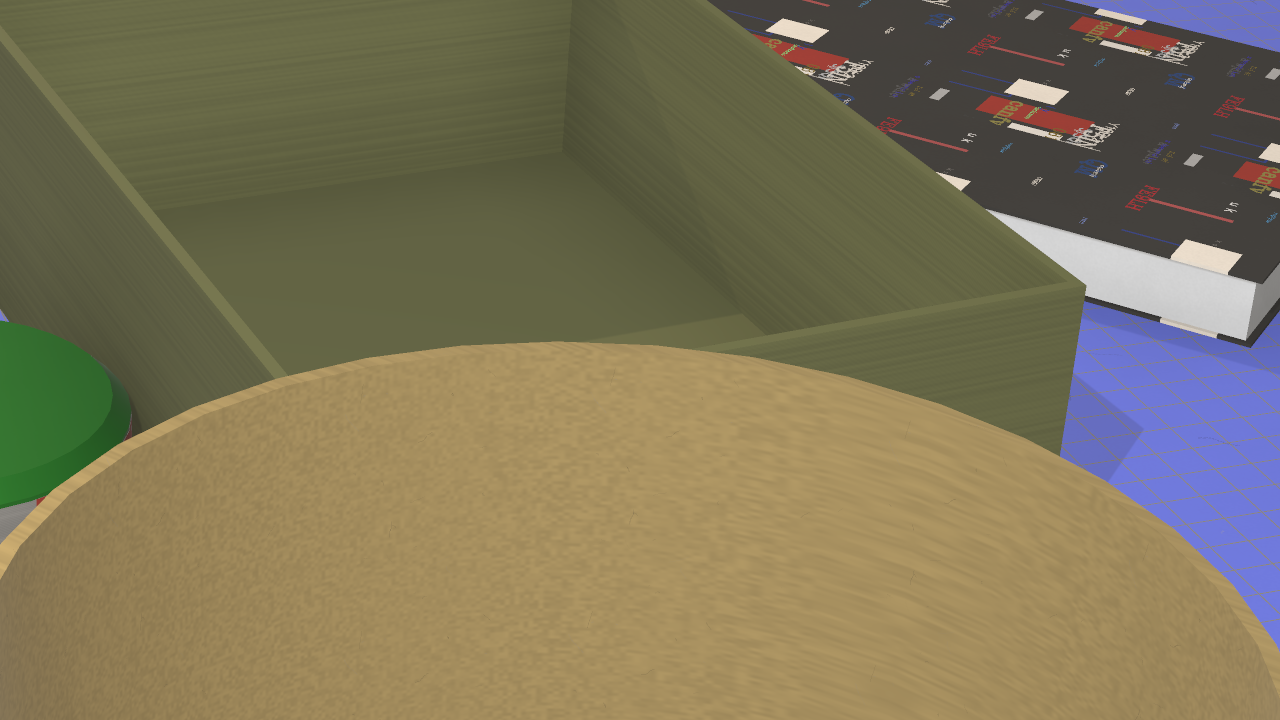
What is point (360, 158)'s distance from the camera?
2.821 feet

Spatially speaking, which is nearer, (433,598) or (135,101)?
(433,598)

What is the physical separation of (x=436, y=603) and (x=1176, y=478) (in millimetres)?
257

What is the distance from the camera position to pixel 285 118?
0.843m

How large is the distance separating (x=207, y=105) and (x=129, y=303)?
15.5 cm

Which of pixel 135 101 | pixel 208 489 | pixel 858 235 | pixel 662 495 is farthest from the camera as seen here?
pixel 135 101

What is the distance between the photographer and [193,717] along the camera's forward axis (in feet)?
1.761

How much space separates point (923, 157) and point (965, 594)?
33.8 centimetres

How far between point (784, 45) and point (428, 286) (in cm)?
17.4

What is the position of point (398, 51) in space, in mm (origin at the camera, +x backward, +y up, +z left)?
(-850, 85, 67)

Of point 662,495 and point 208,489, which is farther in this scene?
point 662,495

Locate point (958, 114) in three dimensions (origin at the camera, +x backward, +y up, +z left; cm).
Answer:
(-89.3, 7.1, -9.2)

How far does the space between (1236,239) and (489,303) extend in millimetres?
203

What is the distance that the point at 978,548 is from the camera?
53.6 centimetres

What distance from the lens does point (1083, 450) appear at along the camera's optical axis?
0.762 m

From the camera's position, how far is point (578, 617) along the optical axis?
0.568m

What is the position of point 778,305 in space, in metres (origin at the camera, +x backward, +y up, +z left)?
(-0.789, 0.014, -0.036)

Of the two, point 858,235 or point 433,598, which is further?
point 858,235

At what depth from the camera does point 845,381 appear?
0.540 metres

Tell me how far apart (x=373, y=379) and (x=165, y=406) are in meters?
0.151

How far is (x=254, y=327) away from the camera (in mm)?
781

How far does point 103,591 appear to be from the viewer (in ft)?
1.653

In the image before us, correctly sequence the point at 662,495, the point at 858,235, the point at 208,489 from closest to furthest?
1. the point at 208,489
2. the point at 662,495
3. the point at 858,235
